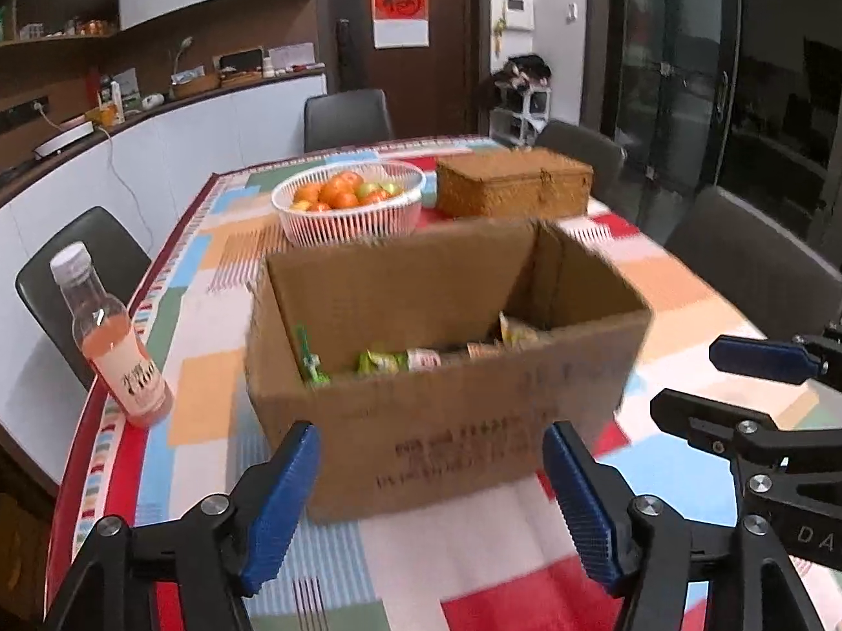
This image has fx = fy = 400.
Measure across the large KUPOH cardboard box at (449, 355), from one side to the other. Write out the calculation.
Actual size: about 19.9 cm
Edges: (427, 229), (473, 491)
Size in pixels = sqrt((473 - 427)^2 + (491 - 229)^2) = 266 px
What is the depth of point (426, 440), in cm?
21.5
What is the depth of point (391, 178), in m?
0.701
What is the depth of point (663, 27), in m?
1.107
